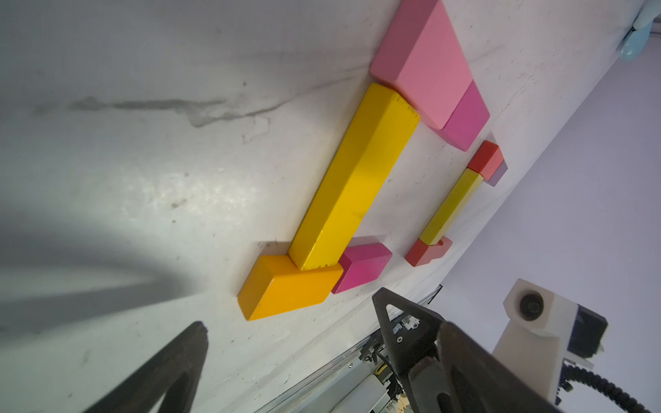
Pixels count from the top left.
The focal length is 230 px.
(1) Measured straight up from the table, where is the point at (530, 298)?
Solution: 4.0 inches
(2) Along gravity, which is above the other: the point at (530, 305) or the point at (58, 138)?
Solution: the point at (530, 305)
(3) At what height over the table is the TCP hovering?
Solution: 1.8 inches
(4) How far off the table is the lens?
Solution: 2.9 inches
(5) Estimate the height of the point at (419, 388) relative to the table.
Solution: 3.3 inches
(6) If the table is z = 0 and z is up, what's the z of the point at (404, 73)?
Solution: 0.6 inches
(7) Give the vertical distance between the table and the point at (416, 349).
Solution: 2.7 inches
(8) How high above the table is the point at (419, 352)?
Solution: 2.8 inches
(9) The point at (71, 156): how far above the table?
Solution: 0.0 inches
